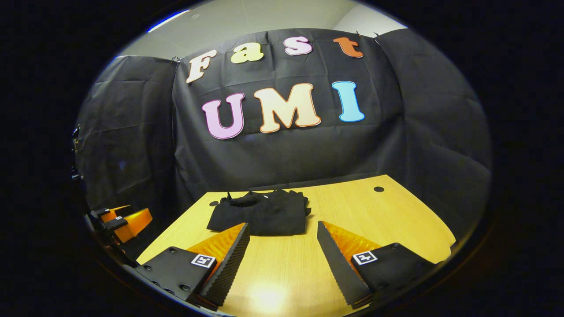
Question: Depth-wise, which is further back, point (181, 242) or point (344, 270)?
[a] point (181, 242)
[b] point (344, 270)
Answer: a

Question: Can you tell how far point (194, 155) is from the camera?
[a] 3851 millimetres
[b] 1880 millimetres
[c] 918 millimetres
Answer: c

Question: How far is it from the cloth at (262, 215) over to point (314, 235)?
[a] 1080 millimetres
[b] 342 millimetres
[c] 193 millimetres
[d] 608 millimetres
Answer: c

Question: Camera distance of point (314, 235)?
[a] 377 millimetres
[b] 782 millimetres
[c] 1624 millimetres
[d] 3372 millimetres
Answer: a

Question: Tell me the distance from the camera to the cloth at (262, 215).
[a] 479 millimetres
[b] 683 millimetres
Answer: a

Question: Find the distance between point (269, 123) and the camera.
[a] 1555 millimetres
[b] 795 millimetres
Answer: b

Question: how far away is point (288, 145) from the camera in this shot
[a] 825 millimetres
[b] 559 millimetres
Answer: a

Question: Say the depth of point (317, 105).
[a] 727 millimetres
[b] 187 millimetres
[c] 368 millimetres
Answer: a

